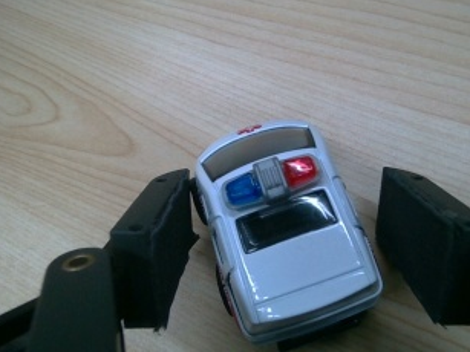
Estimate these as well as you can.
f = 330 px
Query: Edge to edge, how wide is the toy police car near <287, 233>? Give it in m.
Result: Approx. 0.033 m
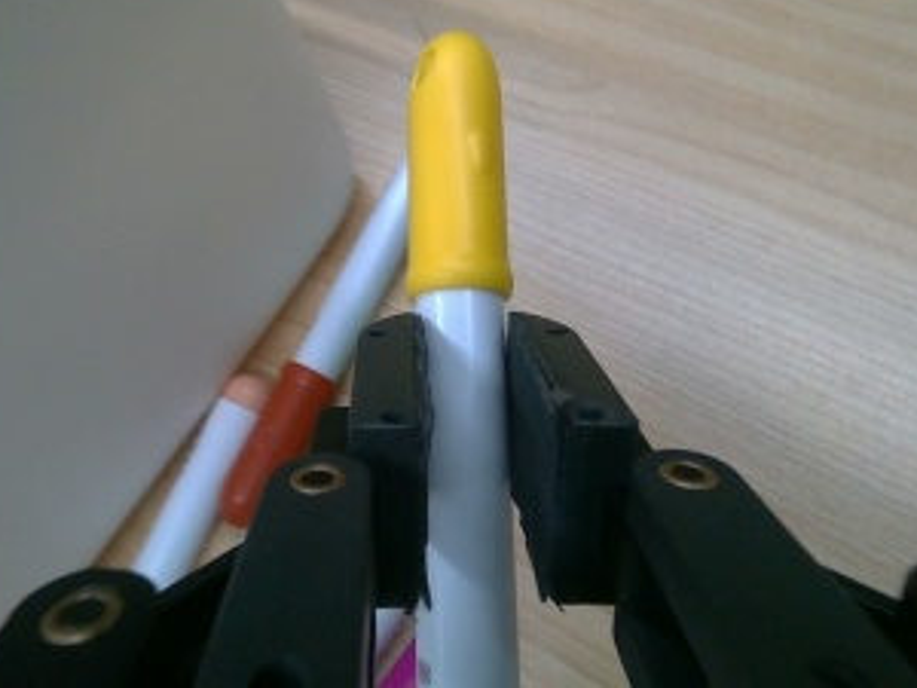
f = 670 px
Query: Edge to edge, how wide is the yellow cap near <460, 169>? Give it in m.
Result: Approx. 0.015 m
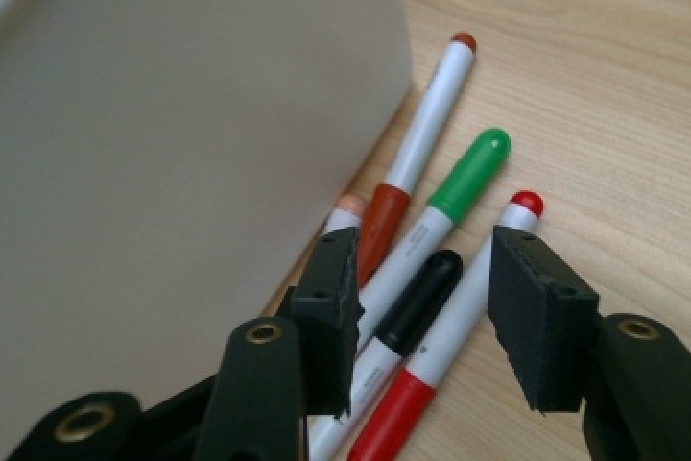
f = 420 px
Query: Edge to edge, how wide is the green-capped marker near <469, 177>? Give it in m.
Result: Approx. 0.017 m
